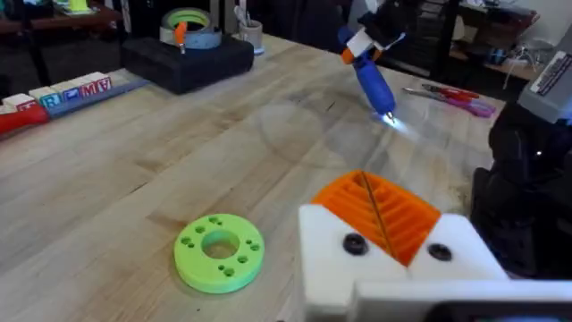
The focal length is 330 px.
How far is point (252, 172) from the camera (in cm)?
46.0
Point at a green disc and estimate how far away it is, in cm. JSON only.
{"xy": [219, 244], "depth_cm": 34.5}
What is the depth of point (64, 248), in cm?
32.4
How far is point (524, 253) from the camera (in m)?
0.358
